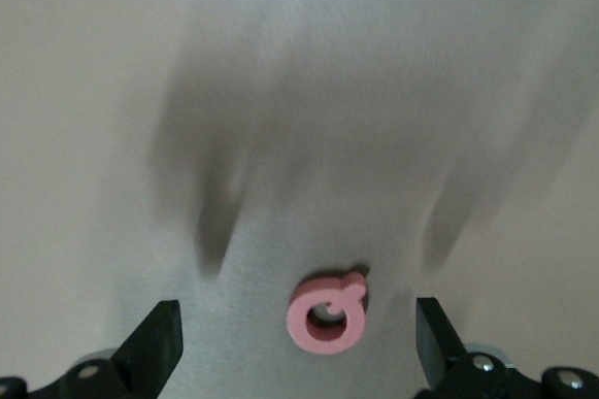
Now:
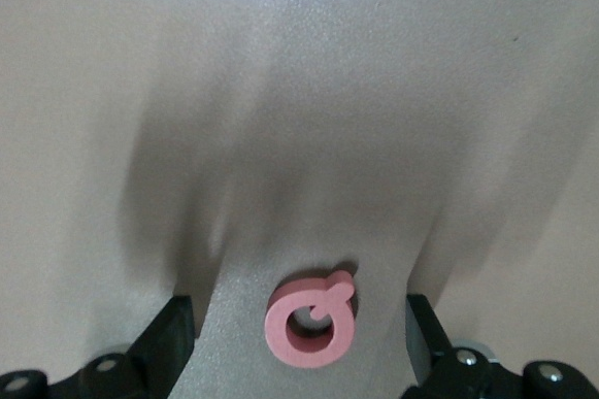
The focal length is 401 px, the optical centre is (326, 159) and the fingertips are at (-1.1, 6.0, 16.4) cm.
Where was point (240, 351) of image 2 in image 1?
[264, 337]
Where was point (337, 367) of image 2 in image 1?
[348, 354]
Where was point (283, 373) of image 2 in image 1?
[300, 357]
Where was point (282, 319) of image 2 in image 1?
[302, 312]
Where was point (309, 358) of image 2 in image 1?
[325, 346]
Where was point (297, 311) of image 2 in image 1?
[315, 307]
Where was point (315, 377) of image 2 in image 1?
[329, 362]
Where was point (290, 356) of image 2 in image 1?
[308, 343]
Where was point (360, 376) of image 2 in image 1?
[367, 362]
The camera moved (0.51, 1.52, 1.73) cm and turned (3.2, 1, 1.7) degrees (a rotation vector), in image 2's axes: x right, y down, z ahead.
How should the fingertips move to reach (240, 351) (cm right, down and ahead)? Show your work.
Same point in image 1: (264, 337)
Lens distortion: small
Corrected for the turn = (264, 337) rotated by (-3.2, -1, -1.7) degrees = (261, 367)
Parallax in x = 261 - 240 = 21 px
Pixels from centre = 261 - 326 = -65 px
Depth = (focal length × move right - pixels from centre × move ahead) / parallax = (401 × 0.51 - (-65) × 1.73) / 21 = (204.51 - (-112.45)) / 21 = 316.96 / 21 = 15.1 cm
Right of the camera = (x - centre x) × depth / focal length = (240 - 326) × 15.1 / 401 = -3.2 cm
Down from the camera = (y - centre y) × depth / focal length = (351 - 159) × 15.1 / 401 = 7.2 cm
From the fingertips = (right, down, depth) - fingertips = (-3.2, 7.2, 15.1) - (-1.1, 6.0, 16.4) = (-2.1, 1.2, -1.3) cm
Between the fingers? maybe
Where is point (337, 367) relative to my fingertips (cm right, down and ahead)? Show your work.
Same point in image 1: (348, 354)
Lens distortion: small
Corrected for the turn = (348, 354) rotated by (-3.2, -1, -1.7) degrees = (348, 382)
Parallax in y = 382 - 367 = 15 px
Pixels from centre = 382 - 159 = 223 px
Depth = (focal length × move down - pixels from centre × move ahead) / parallax = (401 × 1.52 - 223 × 1.73) / 15 = (609.52 - 385.79) / 15 = 223.73 / 15 = 14.9 cm
Right of the camera = (x - centre x) × depth / focal length = (337 - 326) × 14.9 / 401 = 0.4 cm
Down from the camera = (y - centre y) × depth / focal length = (367 - 159) × 14.9 / 401 = 7.7 cm
From the fingertips = (right, down, depth) - fingertips = (0.4, 7.7, 14.9) - (-1.1, 6.0, 16.4) = (1.5, 1.7, -1.5) cm
Between the fingers? maybe
